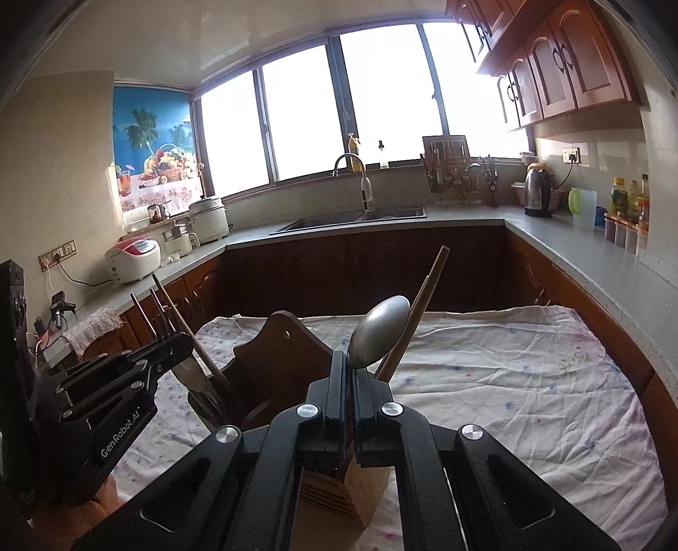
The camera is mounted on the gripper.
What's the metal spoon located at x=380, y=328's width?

1.8 cm.

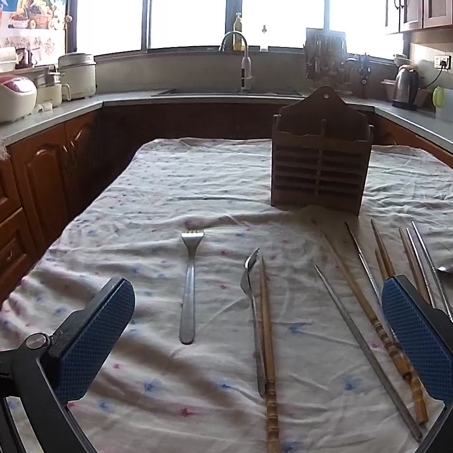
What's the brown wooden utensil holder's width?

14.3 cm.

